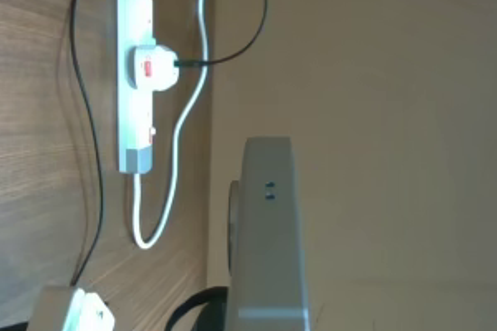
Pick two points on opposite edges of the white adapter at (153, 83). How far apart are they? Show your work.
True size ≈ 6.1 cm
Edge pixels: (118, 83), (173, 83)
Size in pixels = 173 − 118 = 55 px
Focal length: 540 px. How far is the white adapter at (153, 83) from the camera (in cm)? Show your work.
Distance from the camera = focal length × true size ÷ size in pixels = 540 × 6.1 ÷ 55 = 59.9 cm
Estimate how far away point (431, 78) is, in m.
0.951
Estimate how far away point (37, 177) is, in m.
0.463
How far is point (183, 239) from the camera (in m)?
0.900
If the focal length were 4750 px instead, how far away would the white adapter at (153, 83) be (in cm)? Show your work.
Distance from the camera = focal length × true size ÷ size in pixels = 4750 × 6.1 ÷ 55 = 526.8 cm
